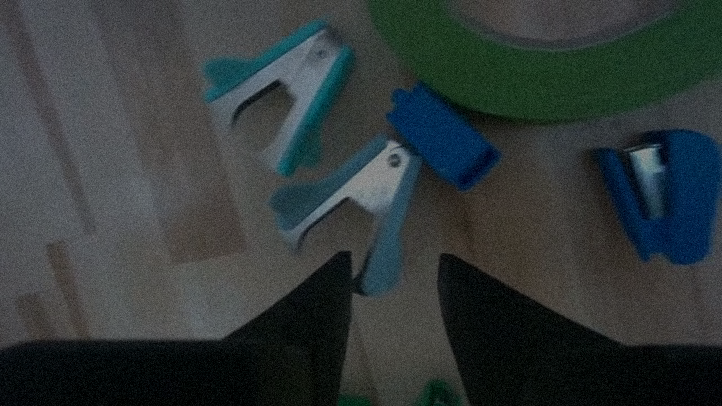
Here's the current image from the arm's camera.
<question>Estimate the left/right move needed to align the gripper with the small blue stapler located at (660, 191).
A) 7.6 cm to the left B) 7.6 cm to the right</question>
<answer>B</answer>
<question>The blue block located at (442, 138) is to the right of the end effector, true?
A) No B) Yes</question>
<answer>B</answer>
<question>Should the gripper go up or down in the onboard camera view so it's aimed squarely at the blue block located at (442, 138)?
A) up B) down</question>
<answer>A</answer>
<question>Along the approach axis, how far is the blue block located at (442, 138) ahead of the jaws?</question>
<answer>1.7 cm</answer>
